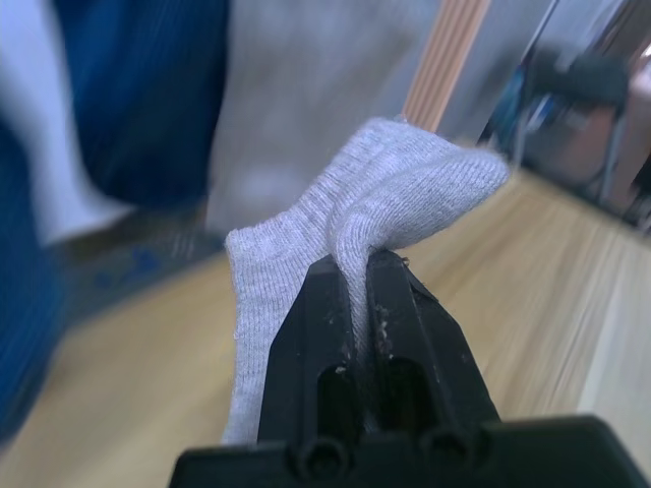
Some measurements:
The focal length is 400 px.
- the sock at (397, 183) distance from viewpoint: 97 mm.
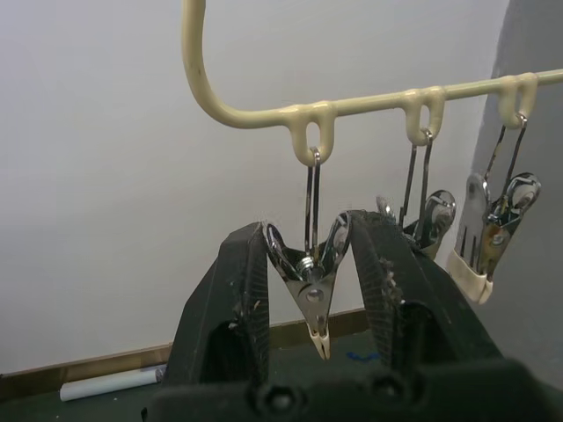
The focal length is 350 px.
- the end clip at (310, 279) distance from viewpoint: 107 mm.
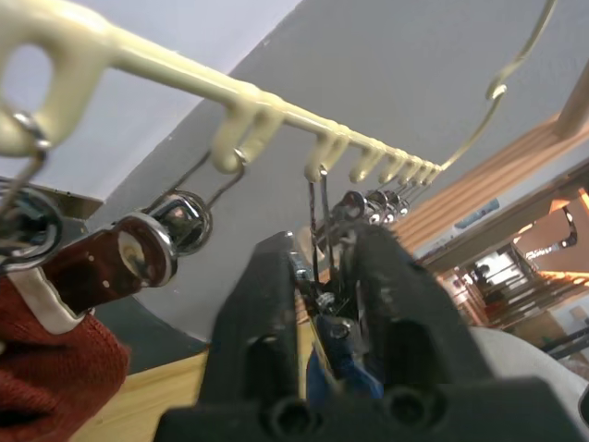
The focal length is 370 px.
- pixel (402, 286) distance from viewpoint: 76 mm.
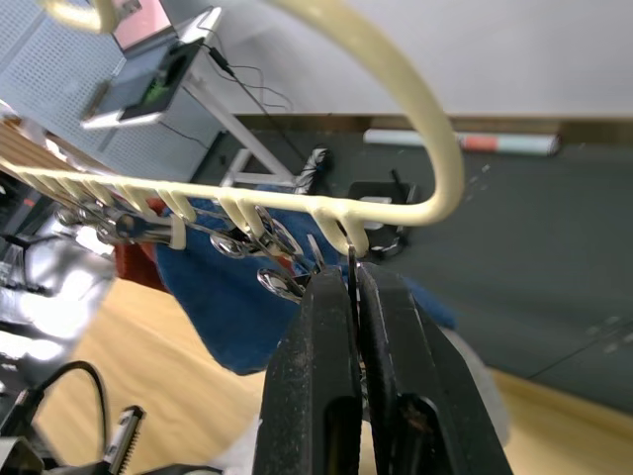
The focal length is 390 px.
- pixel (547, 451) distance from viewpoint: 237 mm.
